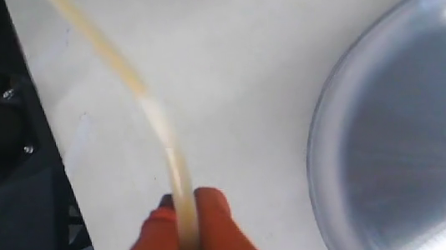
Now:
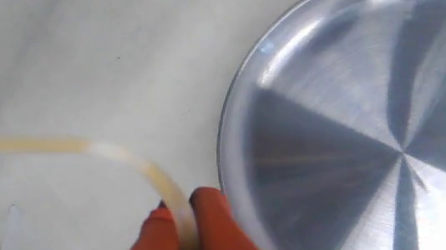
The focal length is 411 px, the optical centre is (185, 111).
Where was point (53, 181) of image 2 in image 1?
[129, 101]
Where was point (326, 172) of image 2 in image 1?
[430, 167]
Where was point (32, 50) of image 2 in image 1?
out of view
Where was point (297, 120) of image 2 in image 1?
[412, 105]
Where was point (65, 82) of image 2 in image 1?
[161, 6]
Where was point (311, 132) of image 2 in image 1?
[424, 121]
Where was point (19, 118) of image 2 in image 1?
[107, 31]
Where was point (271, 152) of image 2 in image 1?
[371, 131]
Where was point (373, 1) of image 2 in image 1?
out of view
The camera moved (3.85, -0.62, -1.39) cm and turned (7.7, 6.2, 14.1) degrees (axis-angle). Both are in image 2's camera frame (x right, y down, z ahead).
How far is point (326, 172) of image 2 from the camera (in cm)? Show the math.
In image 1: (430, 167)
Lens distortion: small
Without the rotation = (430, 167) rotated by (-7.7, -6.2, -14.1) degrees = (389, 165)
Disparity in x = 389 - 326 = 63 px
Pixels from centre = 389 - 185 = 204 px
Depth = (focal length * move right - pixels from centre * move ahead) / disparity = (411 * 3.85 - 204 * (-1.39)) / 63 = (1582.35 - (-283.56)) / 63 = 1865.91 / 63 = 29.6 cm
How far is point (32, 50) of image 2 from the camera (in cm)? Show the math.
In image 1: out of view, so can't triangulate
Estimated depth ~ 45.8 cm
